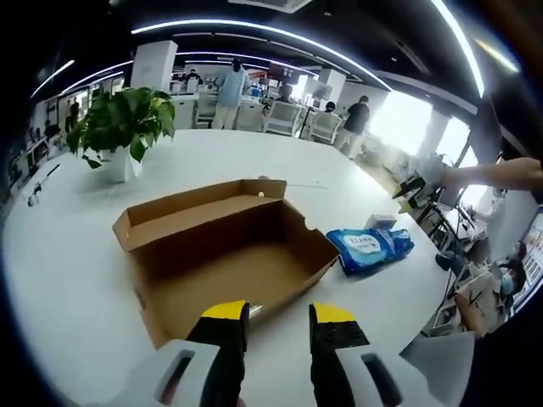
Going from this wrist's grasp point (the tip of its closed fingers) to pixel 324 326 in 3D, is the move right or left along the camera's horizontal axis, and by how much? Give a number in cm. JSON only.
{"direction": "right", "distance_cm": 2.5}

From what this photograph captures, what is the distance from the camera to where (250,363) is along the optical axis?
0.193 m

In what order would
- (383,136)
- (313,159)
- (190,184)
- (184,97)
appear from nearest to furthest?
(190,184) → (313,159) → (184,97) → (383,136)

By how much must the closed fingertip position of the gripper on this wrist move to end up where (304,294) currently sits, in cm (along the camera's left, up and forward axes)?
(-4.7, -8.4, 17.9)

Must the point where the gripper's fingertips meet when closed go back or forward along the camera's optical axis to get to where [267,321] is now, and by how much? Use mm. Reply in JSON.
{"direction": "forward", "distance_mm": 126}

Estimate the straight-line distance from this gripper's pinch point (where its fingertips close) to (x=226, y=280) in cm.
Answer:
18.8

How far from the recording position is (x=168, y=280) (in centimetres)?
24.7

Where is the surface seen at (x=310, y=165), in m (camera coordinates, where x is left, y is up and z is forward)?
(-0.137, 0.245, 0.767)

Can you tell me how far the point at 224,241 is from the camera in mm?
312

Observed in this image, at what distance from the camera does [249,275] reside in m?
0.304

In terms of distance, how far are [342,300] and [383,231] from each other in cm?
25.1

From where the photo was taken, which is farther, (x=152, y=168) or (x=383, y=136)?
(x=383, y=136)

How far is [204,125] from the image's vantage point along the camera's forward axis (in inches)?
99.07

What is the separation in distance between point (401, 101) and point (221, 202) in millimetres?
5199

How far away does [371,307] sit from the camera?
1.003ft

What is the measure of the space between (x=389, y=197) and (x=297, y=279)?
0.743 m

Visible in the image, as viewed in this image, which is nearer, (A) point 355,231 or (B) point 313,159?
(A) point 355,231

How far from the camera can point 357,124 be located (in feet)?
8.687

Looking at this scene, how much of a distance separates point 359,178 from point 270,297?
30.58 inches

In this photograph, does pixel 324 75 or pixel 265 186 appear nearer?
pixel 265 186

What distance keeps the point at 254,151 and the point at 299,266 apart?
578 millimetres

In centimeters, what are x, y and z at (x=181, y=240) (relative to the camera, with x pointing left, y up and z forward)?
(15.0, -3.0, 24.4)

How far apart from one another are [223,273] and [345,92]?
6.189 metres

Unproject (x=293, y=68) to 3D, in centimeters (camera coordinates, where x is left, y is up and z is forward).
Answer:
(-24.5, 260.6, 222.0)

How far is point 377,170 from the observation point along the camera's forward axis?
361.1 cm

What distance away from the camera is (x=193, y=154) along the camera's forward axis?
0.600 m

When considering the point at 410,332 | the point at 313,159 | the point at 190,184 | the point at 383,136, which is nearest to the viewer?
the point at 410,332
